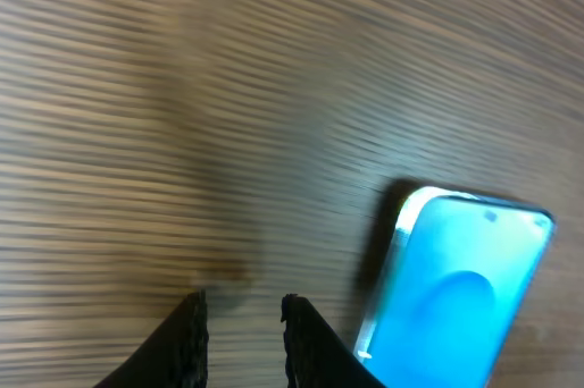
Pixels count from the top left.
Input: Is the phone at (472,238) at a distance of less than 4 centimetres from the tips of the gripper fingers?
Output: no
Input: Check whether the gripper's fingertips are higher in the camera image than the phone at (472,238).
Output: no
